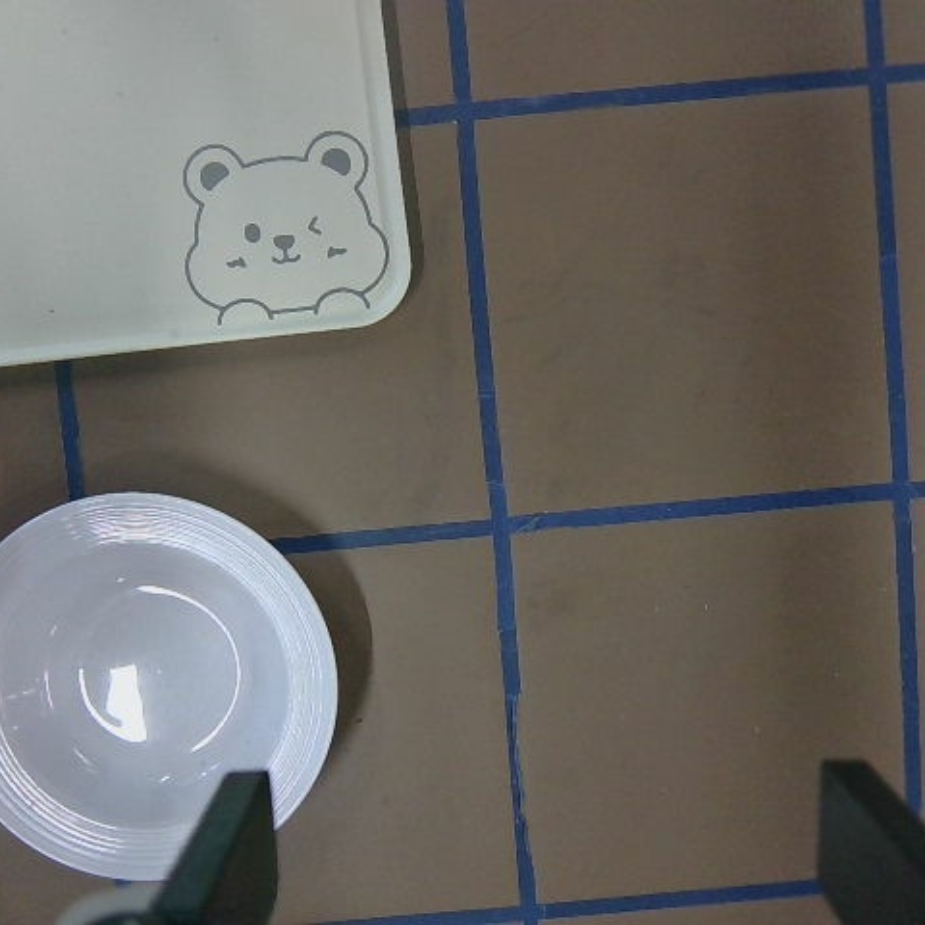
How far is the plate at (137,654) from the end effector fingertips?
=> That's about 428 millimeters.
